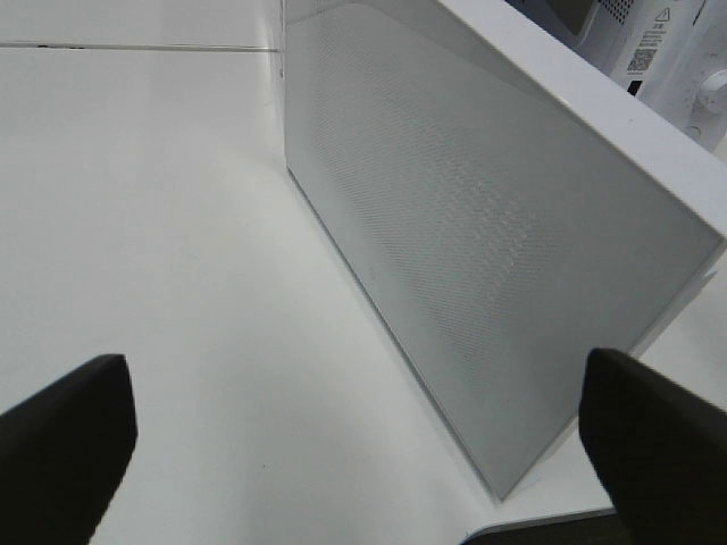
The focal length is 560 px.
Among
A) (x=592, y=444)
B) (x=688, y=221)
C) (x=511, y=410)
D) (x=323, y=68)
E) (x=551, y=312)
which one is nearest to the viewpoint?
(x=592, y=444)

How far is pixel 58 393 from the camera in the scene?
97 mm

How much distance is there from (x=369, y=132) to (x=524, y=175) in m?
0.139

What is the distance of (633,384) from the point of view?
4.03 inches

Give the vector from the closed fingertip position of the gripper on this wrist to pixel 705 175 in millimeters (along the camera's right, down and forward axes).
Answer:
(110, -55, 60)

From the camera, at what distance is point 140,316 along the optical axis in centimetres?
41.4

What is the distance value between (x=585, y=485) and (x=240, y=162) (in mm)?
389

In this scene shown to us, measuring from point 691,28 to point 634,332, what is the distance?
36.2cm

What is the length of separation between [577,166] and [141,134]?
0.462m

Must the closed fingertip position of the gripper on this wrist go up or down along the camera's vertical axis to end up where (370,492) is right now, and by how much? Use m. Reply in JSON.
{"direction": "down", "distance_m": 0.117}

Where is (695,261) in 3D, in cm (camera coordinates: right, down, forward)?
(10.3, 0.4, 17.5)

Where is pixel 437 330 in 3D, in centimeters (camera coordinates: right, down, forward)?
(4.7, 5.1, 34.5)

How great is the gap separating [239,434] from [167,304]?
0.390ft

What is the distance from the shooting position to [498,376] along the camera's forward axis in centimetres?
29.7

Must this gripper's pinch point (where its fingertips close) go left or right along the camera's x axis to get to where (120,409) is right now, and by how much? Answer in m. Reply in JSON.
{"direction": "left", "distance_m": 0.048}

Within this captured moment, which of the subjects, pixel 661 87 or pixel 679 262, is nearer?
pixel 679 262

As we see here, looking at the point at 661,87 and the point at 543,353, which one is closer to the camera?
the point at 543,353

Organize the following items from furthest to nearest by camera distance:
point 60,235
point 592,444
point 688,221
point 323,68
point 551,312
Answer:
point 60,235
point 323,68
point 551,312
point 688,221
point 592,444

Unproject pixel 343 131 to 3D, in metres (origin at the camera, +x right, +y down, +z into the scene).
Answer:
(-0.012, -0.080, 0.384)

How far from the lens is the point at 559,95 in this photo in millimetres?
205

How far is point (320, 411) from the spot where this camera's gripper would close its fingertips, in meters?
0.267

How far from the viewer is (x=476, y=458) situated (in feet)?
1.157

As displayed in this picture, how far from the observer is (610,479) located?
4.35 inches

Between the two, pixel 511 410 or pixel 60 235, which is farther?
pixel 60 235

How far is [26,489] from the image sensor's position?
8.4 centimetres

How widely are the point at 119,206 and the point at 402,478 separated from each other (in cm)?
32.5

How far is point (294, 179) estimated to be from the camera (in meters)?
0.526
